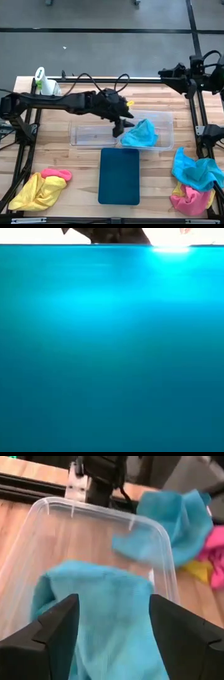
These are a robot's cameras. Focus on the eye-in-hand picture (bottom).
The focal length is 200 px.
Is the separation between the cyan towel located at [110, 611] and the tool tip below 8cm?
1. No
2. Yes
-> 1
